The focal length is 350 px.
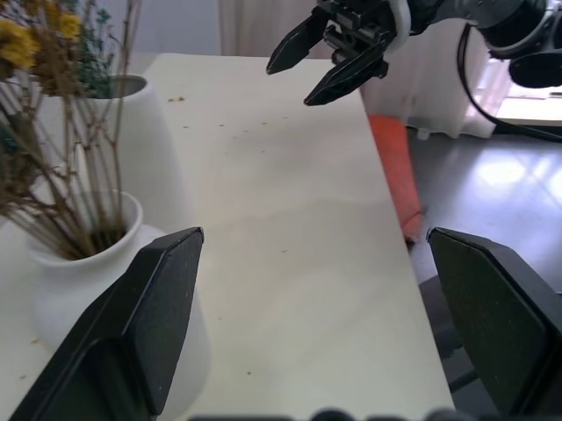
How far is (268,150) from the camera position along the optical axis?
17.44 inches

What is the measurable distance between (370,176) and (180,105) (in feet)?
1.035

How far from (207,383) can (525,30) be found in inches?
15.61

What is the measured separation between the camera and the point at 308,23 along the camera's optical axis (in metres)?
0.312

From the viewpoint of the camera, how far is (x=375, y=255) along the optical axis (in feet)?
1.023

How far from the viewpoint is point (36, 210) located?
15.3 cm

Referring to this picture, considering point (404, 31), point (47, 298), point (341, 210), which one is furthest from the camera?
point (341, 210)

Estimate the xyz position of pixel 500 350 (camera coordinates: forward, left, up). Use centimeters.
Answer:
(7.0, -4.5, -2.8)

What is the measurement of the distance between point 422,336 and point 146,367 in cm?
23.1

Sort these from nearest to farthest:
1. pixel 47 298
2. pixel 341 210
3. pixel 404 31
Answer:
pixel 47 298, pixel 404 31, pixel 341 210

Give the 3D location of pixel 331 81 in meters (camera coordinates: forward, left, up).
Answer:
(0.268, -0.039, 0.102)

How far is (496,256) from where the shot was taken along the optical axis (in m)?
0.075

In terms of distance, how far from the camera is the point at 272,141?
1.508ft

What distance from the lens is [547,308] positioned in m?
0.063

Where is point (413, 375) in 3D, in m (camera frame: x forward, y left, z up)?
(0.228, -0.088, -0.109)

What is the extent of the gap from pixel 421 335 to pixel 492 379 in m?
0.193

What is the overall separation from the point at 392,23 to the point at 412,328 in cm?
23.7

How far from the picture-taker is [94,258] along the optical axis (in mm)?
151

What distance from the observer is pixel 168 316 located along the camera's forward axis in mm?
75

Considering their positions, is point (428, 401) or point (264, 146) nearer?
point (428, 401)

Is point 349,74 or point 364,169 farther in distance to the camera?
point 364,169

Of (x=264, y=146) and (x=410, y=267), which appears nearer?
(x=410, y=267)

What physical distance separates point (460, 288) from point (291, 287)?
0.206 meters
